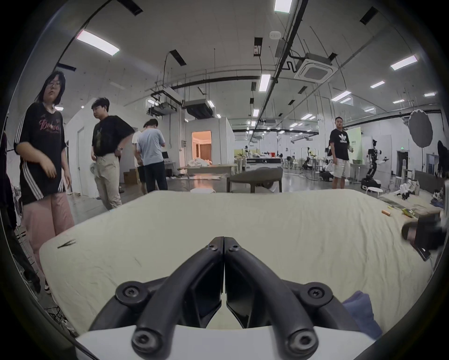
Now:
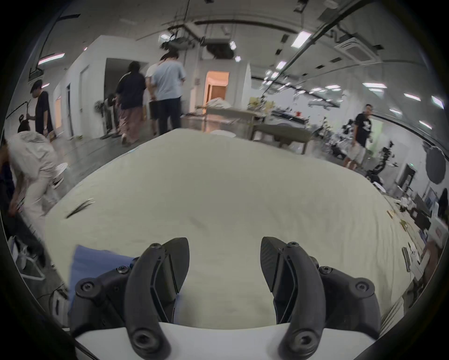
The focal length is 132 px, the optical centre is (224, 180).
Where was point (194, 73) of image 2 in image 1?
[180, 135]
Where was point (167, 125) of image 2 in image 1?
[155, 188]
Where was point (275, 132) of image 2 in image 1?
[245, 179]
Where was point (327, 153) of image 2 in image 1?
[319, 181]
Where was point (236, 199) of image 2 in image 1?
[188, 248]
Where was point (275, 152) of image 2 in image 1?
[247, 198]
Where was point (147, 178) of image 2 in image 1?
[122, 233]
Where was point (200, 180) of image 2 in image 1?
[163, 234]
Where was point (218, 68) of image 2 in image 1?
[200, 127]
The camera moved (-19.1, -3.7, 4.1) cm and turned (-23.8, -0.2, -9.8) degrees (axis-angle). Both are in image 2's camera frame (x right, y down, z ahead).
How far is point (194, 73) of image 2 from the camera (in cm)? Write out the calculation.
Match in image 1: (180, 135)
Lens distortion: too large to triangulate
Depth by eye ≈ 499.8 cm
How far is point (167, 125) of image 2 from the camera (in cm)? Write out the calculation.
Match in image 1: (155, 188)
Lens distortion: too large to triangulate
Depth by eye ≈ 183.4 cm
